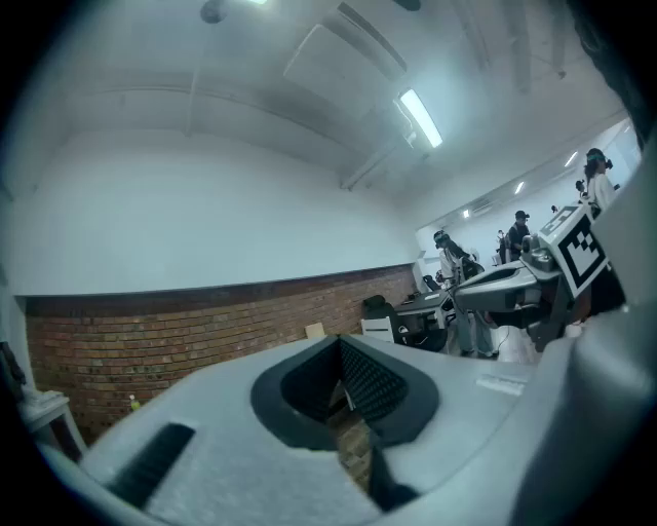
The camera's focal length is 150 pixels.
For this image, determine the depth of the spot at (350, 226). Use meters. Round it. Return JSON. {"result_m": 2.1}
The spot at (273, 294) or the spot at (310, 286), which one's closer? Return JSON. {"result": "spot at (273, 294)"}
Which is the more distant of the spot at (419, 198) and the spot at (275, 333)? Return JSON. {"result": "spot at (419, 198)"}
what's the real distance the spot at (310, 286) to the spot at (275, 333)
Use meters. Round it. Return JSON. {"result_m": 0.6}
